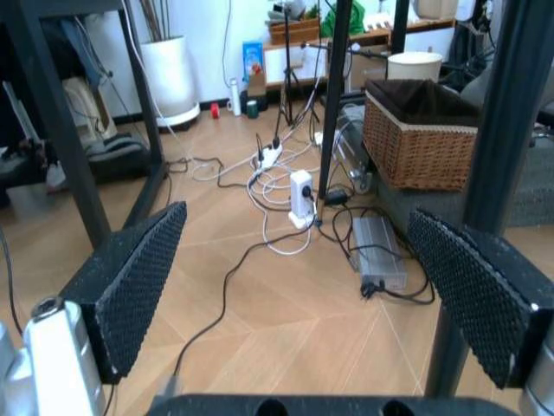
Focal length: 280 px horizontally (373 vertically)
Operator: depth of the spot at pixel (324, 50)
(Unit: m) Number only.
Robot: 2.14
Operator: Which one is deeper in the image, the spot at pixel (296, 35) or the spot at pixel (372, 110)?
Robot: spot at pixel (296, 35)
Operator: Checking: how far is the spot at pixel (307, 182) from my camera right now, in m? Number only.
Robot: 1.11
Operator: Find the real distance, not the image one, between the spot at pixel (372, 110) and the spot at pixel (162, 347). (Unit: m) Number only.
Robot: 1.03
Operator: In this picture, how far from the camera is the spot at pixel (138, 48), in m? Number only.
Robot: 1.37
Operator: what depth is the spot at pixel (214, 223) at
(Unit: m) Number only.
Robot: 1.25
Operator: How far does the camera sit from the spot at pixel (162, 347), in m? Number only.
Robot: 0.82
